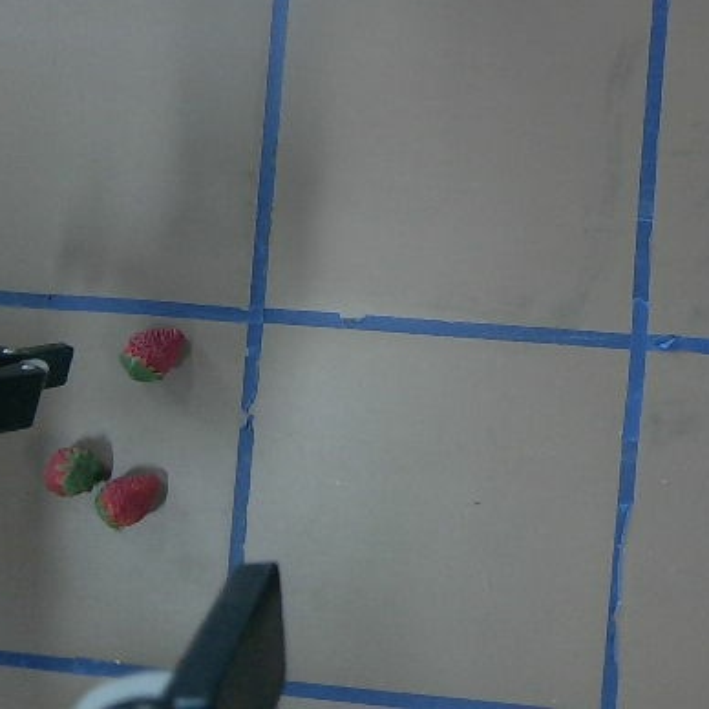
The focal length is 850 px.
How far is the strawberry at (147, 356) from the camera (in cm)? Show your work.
Real size ≈ 3.7 cm
Edges: (131, 373), (174, 329)
Apparent size = √((174 - 131)² + (373 - 329)²) = 62 px
Depth = focal length · real size / apparent size = 850 · 3.7 / 62 = 50.7 cm
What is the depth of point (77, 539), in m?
0.550
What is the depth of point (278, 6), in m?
0.545
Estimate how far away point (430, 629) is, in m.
0.536
